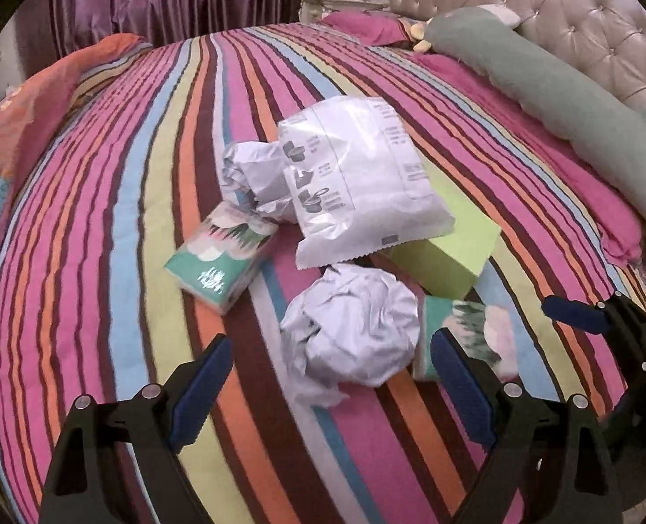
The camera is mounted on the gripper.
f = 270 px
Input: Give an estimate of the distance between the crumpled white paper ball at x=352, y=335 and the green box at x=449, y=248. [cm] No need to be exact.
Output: 8 cm
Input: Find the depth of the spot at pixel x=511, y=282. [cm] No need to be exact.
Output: 19 cm
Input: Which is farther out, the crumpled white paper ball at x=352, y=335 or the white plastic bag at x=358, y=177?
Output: the white plastic bag
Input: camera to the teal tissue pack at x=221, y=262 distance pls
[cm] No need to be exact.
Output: 16 cm
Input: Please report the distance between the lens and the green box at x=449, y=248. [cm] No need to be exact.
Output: 15 cm
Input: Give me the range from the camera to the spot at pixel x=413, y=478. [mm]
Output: 116 mm
